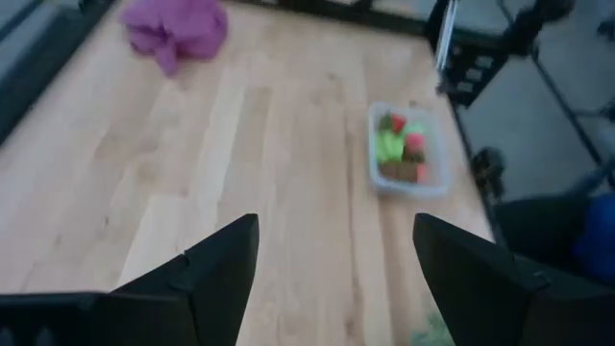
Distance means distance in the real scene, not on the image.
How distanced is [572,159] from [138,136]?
1.788m

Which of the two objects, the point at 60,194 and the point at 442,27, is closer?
the point at 60,194

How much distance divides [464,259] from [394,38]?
0.813 m

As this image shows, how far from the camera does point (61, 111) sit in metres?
0.468

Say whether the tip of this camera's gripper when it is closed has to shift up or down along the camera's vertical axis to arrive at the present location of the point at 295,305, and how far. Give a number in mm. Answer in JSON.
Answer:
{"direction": "down", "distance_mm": 138}

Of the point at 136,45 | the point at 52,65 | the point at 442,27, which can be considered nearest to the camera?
the point at 52,65

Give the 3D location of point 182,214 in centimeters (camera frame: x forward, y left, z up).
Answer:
(41.5, 17.1, -5.2)

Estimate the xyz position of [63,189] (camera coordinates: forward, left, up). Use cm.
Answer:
(40.2, 32.1, -1.8)

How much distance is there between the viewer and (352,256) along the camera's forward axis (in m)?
0.428

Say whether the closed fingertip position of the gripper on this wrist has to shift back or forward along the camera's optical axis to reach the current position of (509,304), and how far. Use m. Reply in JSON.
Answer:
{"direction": "back", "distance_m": 0.047}

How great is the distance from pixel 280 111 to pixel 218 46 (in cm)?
19.9

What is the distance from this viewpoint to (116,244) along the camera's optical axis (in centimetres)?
37.7

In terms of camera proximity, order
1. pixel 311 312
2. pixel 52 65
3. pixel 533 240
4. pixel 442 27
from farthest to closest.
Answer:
pixel 533 240
pixel 442 27
pixel 52 65
pixel 311 312

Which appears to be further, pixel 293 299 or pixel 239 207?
pixel 239 207

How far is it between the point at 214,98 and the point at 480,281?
1.784 ft

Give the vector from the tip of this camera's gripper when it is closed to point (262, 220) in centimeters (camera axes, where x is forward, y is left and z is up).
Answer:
(32.3, 7.6, -4.3)

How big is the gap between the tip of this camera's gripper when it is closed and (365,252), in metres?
0.343

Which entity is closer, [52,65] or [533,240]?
[52,65]

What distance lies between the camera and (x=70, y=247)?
365 mm

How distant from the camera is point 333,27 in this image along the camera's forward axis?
756 mm

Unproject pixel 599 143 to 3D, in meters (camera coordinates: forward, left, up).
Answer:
(1.612, -1.514, 0.169)

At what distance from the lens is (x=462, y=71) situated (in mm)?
869

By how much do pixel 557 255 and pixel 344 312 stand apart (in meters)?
0.735

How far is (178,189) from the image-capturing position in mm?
434

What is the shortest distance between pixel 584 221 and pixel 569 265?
0.518 feet

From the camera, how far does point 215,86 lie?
56.5 centimetres

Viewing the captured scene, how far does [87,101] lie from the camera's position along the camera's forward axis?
0.488 metres
